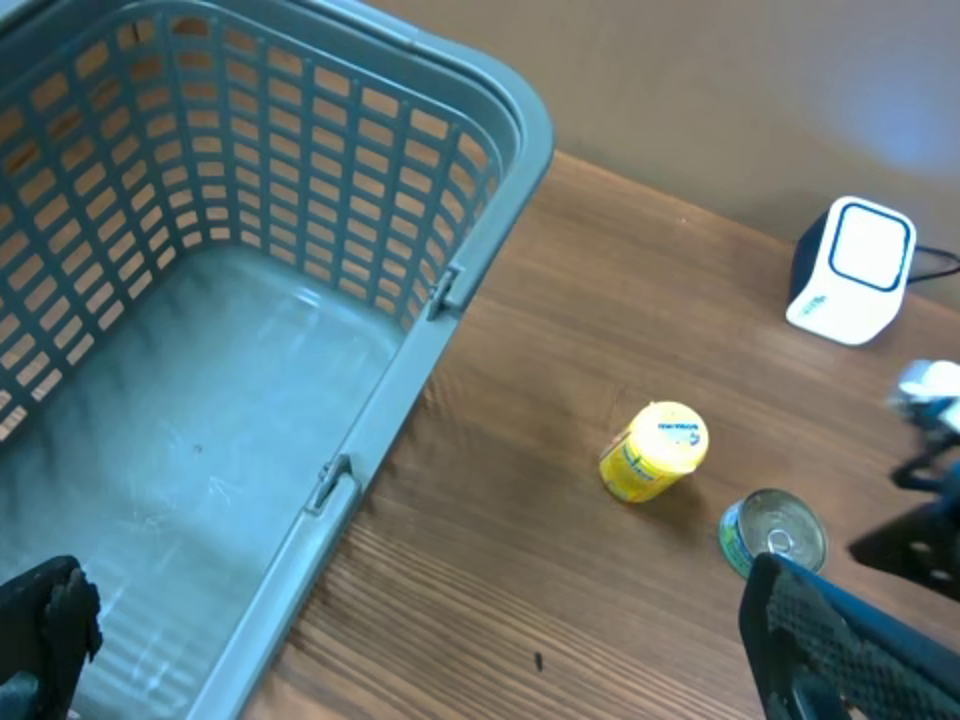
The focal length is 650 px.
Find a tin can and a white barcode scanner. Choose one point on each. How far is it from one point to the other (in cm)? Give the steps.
Tin can: pixel (771, 523), depth ≈ 52.4 cm
White barcode scanner: pixel (851, 263), depth ≈ 63.6 cm
Gap in the image plane ≈ 26.9 cm
Depth gap = 63.6 − 52.4 = 11.2 cm
Distance = √(gap in the image plane² + depth gap²) = √(26.9² + 11.2²) = 29.1 cm
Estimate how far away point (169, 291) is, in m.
0.553
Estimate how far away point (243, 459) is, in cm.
49.6
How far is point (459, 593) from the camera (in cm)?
49.6
